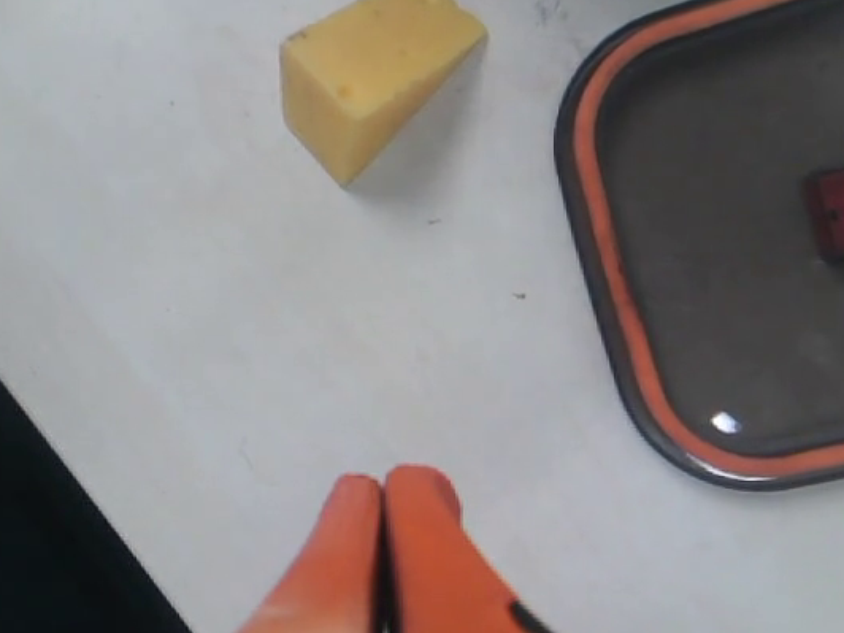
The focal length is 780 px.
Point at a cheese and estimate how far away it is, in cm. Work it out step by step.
Position in the image: (359, 72)
Opposite edges: (324, 21), (418, 110)
Size in the image = √((418 − 324)² + (110 − 21)²) = 129 px
Real size ≈ 4.2 cm
Distance = focal length × real size ÷ size in the image = 780 × 4.2 ÷ 129 = 25.4 cm
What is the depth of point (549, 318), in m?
0.26
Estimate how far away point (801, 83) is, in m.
0.25
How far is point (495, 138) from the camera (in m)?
0.27
